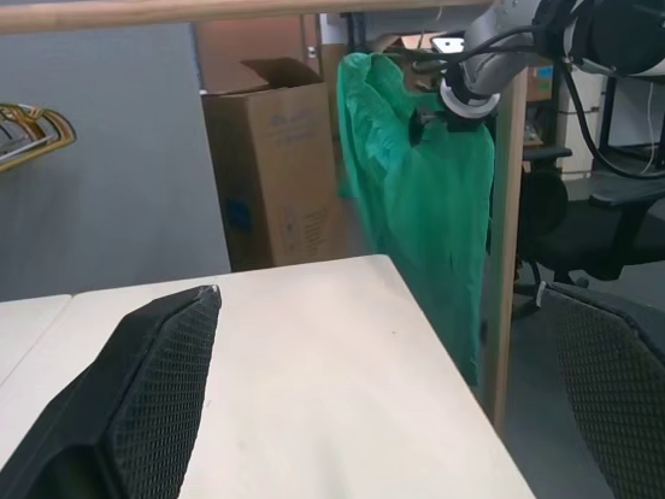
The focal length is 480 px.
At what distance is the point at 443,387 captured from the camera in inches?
13.48

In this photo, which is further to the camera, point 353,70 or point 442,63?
point 353,70

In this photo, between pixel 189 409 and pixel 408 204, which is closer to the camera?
pixel 189 409

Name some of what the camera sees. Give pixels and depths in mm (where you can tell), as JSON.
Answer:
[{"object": "wooden rail", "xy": [199, 7]}, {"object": "teal-green shorts", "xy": [423, 206], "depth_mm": 634}, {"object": "cardboard box", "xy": [272, 148]}]

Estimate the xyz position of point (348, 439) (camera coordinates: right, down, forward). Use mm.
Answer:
(10, 122, 301)

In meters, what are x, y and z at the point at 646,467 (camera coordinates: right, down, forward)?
(0.047, 0.033, 0.068)

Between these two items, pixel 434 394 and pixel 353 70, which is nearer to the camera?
pixel 434 394

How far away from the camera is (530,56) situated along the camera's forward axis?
1.347 ft

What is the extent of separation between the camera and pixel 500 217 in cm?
72.2

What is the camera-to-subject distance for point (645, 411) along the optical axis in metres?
0.068

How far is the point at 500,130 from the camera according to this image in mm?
636

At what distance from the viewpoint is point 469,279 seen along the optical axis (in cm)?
66.8

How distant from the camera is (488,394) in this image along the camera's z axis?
33.74 inches

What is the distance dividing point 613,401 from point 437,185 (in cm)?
55.3

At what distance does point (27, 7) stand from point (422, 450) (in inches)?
23.37

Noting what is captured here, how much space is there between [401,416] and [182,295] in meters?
0.261

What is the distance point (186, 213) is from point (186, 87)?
0.696 ft

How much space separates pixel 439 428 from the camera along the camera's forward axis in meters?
0.303
